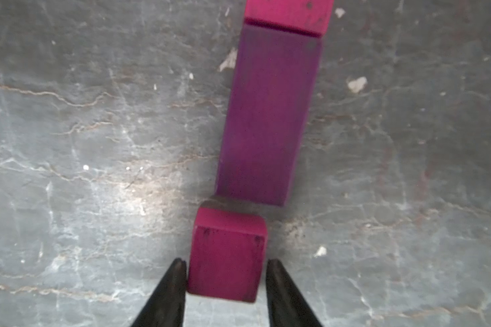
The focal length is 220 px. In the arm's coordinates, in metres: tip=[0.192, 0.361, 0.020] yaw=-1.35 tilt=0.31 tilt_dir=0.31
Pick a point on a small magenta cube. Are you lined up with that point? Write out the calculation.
Small magenta cube: at (227, 259)
Spot straight below the gripper: (231, 268)
Offset right in the image ≈ -0.001 m
Offset up in the image ≈ 0.007 m
Image right, in the arm's axes = (cos(yaw), sin(yaw)) = (cos(-1.35), sin(-1.35)) = (0.219, -0.976)
Image up, in the arm's axes = (-sin(yaw), cos(yaw)) = (0.976, 0.219)
Move = offset right × image right + offset up × image up = -0.001 × (0.219, -0.976) + 0.007 × (0.976, 0.219) = (0.007, 0.003) m
Target = tip + move = (0.192, 0.361) + (0.007, 0.003) = (0.199, 0.364) m
Distance to move = √(0.007² + 0.003²) = 0.008 m
Lined up (within 0.02 m)? 0.008 < 0.02, so yes
